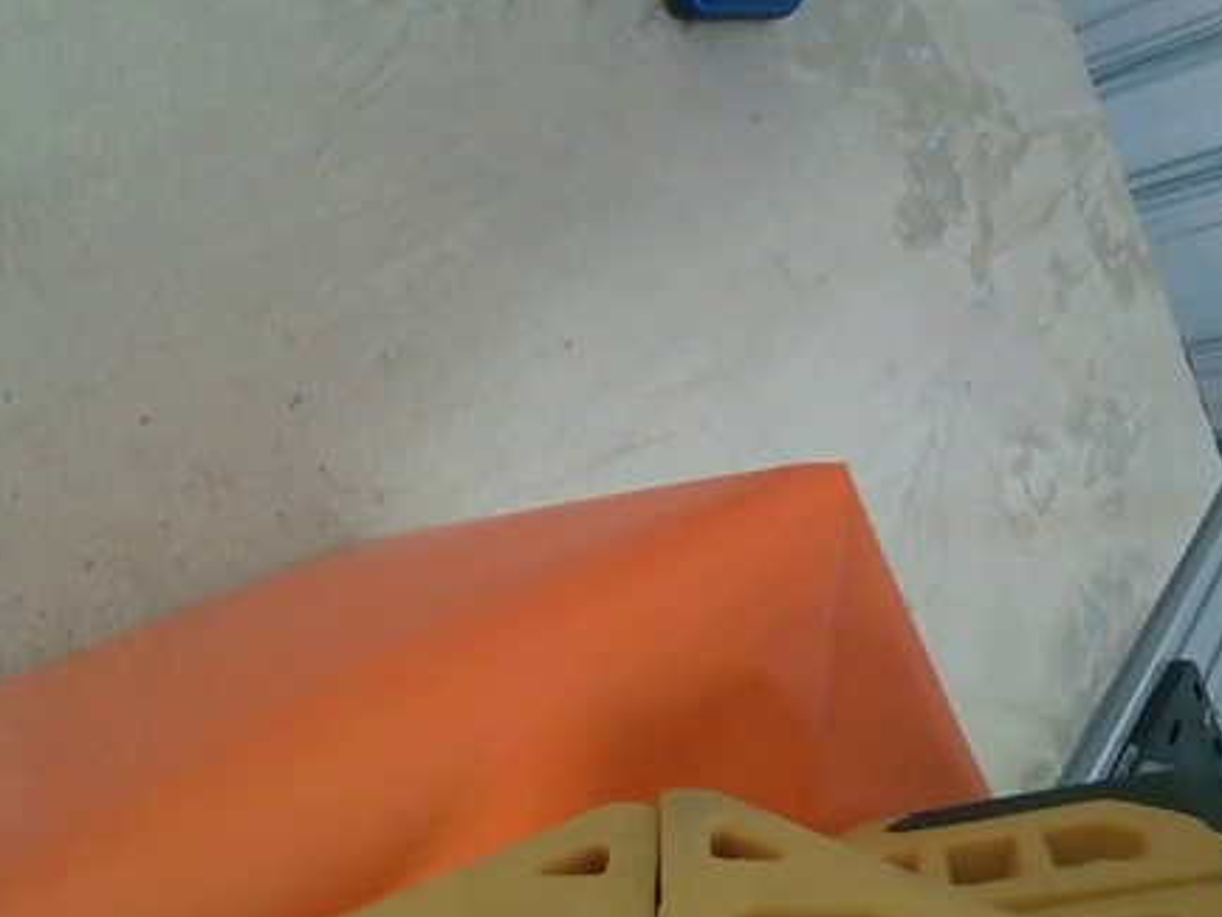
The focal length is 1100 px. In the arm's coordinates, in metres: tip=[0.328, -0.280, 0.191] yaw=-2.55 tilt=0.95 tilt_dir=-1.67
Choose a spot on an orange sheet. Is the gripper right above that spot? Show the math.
Orange sheet: at (7, 893)
Where the gripper would land: (481, 815)
Offset right in the image ~ -0.042 m
Offset up in the image ~ -0.005 m
Image right, in the arm's axes = (cos(yaw), sin(yaw)) = (cos(-2.55), sin(-2.55)) = (-0.830, -0.558)
Image up, in the arm's axes = (-sin(yaw), cos(yaw)) = (0.558, -0.830)
Move = offset right * image right + offset up * image up = -0.042 * (-0.830, -0.558) + (-0.005) * (0.558, -0.830) = (0.032, 0.028) m
New position = tip + move = (0.328, -0.280) + (0.032, 0.028) = (0.360, -0.252) m
Distance to move = sqrt(0.032**2 + 0.028**2) = 0.043 m
Lined up (within 0.02 m)? 0.043 >= 0.02, so no
